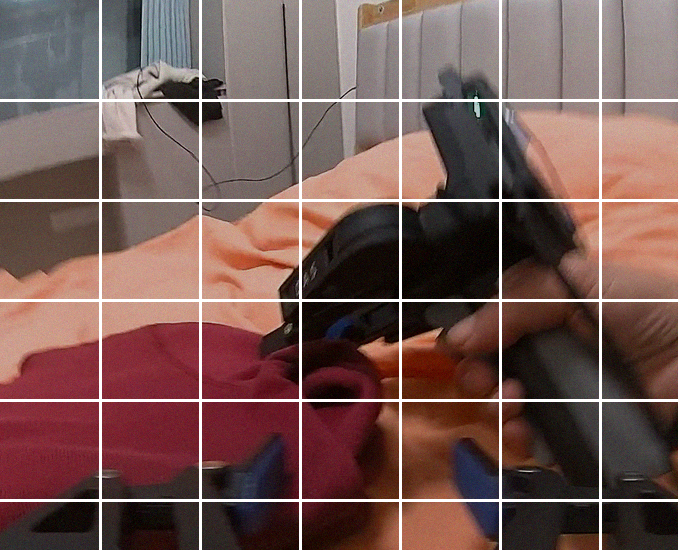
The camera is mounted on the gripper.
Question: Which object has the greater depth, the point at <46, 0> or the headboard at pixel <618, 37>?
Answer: point at <46, 0>

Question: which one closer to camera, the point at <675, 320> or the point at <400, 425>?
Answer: point at <675, 320>

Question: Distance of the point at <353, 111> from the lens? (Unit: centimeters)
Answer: 202.6

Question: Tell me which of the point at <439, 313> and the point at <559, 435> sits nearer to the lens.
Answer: point at <559, 435>

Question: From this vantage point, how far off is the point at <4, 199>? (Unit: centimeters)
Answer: 177.6

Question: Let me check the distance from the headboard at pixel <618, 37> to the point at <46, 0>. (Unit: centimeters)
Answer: 264.5

